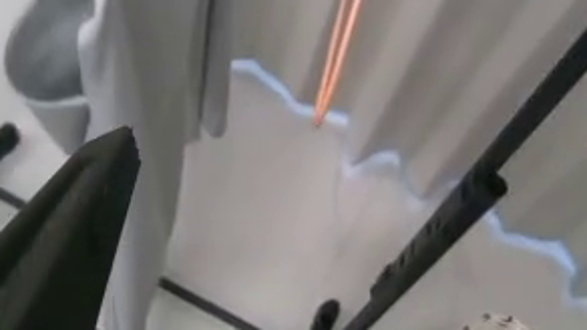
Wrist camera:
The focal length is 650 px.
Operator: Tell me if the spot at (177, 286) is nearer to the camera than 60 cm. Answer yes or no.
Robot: no
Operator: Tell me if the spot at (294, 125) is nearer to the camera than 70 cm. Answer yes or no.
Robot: no
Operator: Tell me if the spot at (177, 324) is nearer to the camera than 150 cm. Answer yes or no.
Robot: yes
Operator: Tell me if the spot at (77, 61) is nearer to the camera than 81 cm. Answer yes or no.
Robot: yes
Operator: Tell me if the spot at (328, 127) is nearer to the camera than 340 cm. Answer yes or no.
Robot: yes
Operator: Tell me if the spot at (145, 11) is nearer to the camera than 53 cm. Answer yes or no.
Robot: yes
